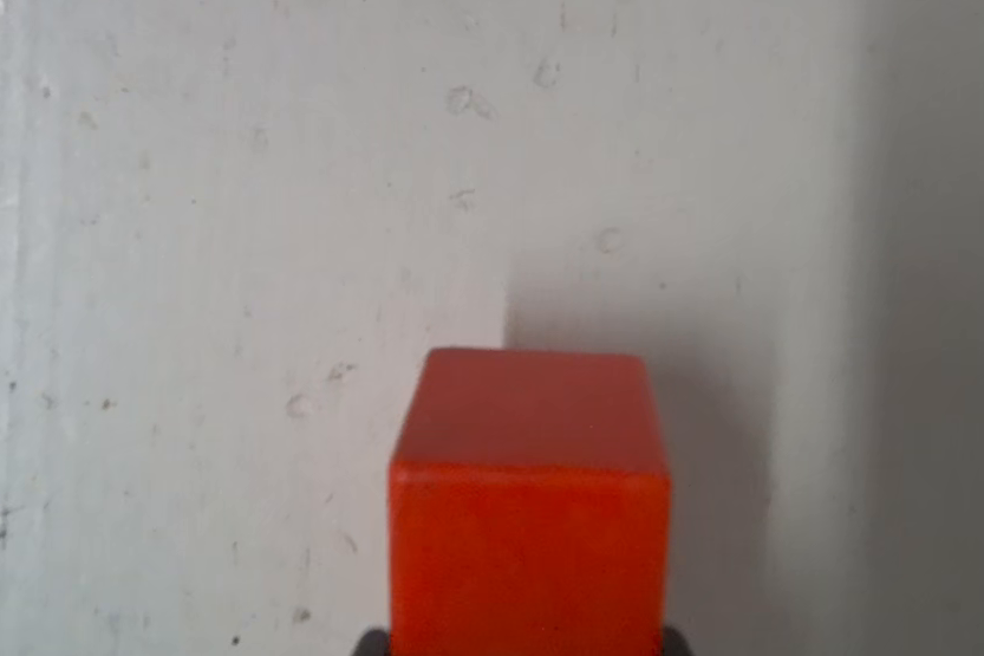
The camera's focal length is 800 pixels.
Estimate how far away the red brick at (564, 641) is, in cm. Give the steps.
Actual size ≈ 2.8 cm
Opposite edges: (390, 641), (660, 641)
Apparent size = 660 − 390 = 270 px
Depth = focal length × actual size / apparent size = 800 × 2.8 / 270 = 8.3 cm
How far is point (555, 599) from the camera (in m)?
0.083
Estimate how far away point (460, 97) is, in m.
0.126
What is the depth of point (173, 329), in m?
0.121
